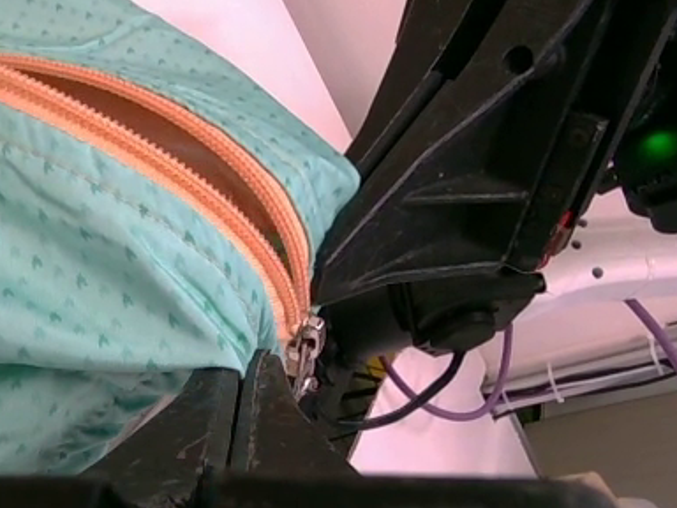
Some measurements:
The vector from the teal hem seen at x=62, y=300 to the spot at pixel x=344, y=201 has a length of 78 millimetres.
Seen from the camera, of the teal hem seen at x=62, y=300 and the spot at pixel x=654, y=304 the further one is the spot at pixel x=654, y=304.
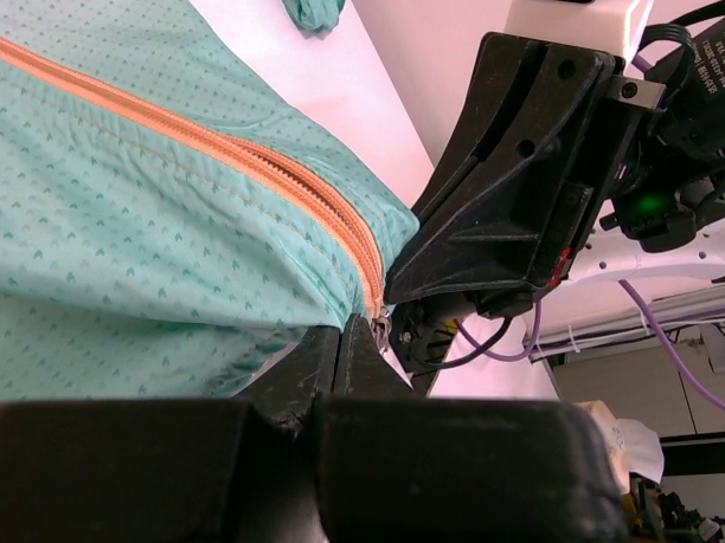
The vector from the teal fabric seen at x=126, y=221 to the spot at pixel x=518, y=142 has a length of 144 millimetres.
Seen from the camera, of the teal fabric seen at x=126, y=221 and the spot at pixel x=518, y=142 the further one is the spot at pixel x=518, y=142.
